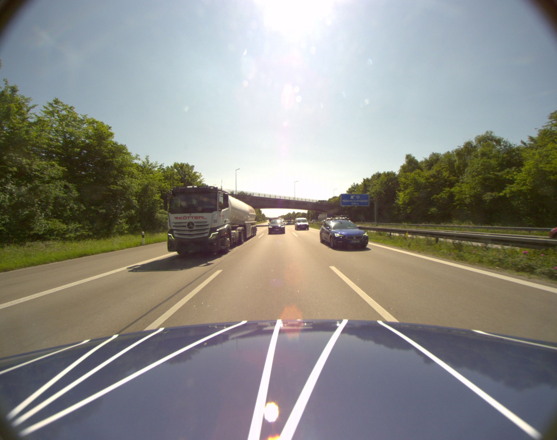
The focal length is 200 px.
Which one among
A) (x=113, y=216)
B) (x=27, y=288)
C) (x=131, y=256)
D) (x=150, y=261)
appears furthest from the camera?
(x=113, y=216)

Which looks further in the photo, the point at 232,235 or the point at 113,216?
the point at 113,216

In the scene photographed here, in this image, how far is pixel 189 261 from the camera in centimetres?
852

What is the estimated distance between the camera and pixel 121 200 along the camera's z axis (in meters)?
20.1

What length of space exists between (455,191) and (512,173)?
7244 mm

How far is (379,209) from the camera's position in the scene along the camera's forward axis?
57525mm

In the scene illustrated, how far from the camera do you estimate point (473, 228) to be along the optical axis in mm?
25546

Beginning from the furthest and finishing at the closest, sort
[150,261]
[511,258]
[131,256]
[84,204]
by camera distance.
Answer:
[84,204]
[131,256]
[150,261]
[511,258]

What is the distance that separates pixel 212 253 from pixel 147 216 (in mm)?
14504

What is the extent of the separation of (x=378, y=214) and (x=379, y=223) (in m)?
10.2

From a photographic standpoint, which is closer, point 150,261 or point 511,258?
point 511,258

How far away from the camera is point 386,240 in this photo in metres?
12.9

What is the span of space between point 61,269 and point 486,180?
43961mm

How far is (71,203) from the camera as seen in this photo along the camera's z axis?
1324 centimetres

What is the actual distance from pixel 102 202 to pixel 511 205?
1762 inches

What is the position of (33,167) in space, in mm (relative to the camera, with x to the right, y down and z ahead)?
(-14677, -3282, 11655)

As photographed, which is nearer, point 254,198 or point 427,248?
point 427,248

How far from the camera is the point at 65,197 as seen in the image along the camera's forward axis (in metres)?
12.8

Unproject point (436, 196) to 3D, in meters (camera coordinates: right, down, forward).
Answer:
(29.02, -4.65, 36.15)

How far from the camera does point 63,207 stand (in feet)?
42.2

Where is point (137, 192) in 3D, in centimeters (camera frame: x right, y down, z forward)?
(-1495, -313, 2060)

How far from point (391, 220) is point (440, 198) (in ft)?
50.6

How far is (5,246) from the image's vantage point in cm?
992
